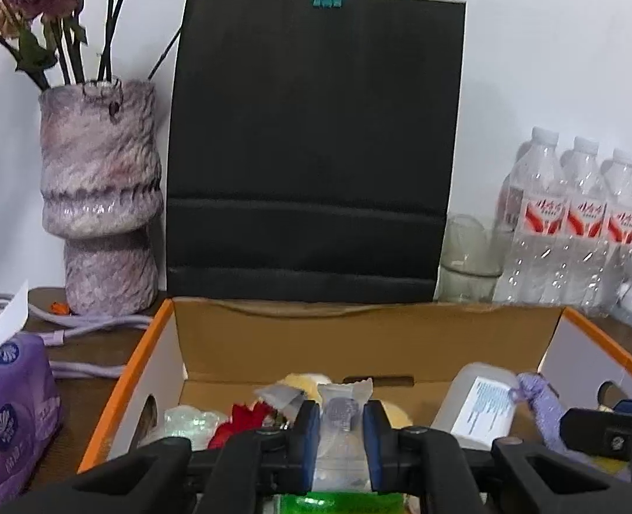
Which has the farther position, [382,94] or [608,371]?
[382,94]

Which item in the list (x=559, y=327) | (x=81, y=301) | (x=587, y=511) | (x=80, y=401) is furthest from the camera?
(x=81, y=301)

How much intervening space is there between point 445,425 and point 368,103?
0.267 metres

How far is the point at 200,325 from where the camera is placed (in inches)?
11.93

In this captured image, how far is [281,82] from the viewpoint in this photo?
353 millimetres

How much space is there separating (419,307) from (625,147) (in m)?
0.414

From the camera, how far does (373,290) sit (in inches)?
15.60

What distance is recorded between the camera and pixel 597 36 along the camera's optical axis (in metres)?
0.418

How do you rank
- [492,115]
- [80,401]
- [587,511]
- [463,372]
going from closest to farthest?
[587,511]
[463,372]
[80,401]
[492,115]

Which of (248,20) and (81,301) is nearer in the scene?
(248,20)

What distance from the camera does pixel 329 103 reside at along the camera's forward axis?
35.7cm

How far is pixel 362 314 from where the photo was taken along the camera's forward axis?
0.311 metres

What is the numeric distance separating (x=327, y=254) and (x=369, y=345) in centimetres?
10.2

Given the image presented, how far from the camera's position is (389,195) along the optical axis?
373mm

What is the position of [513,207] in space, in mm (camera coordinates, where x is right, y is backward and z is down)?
(220, -455, -59)

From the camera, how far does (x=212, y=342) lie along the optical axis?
0.307 meters

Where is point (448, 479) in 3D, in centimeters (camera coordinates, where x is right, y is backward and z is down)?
(2.5, -7.2, 4.2)

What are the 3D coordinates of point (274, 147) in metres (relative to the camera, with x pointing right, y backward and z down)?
(-0.036, -0.366, -0.094)

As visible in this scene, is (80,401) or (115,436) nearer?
(115,436)

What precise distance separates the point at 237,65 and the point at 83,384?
291 mm

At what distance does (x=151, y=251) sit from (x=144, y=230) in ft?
0.100

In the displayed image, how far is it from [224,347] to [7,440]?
16.9 centimetres

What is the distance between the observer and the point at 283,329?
30.9 centimetres
